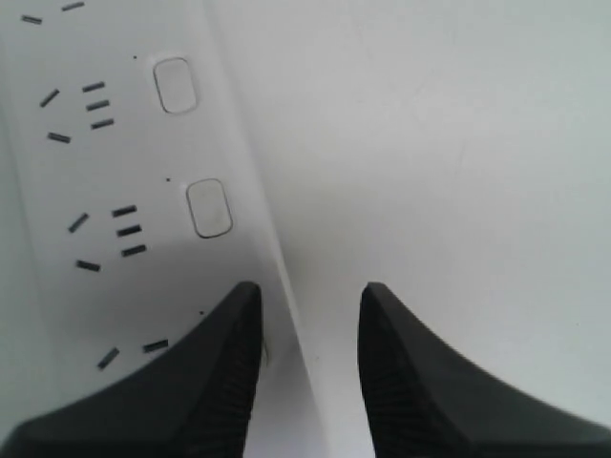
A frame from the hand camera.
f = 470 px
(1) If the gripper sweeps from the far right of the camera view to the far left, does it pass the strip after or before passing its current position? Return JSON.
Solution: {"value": "after"}
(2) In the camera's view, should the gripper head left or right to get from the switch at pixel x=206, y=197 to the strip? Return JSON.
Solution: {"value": "left"}
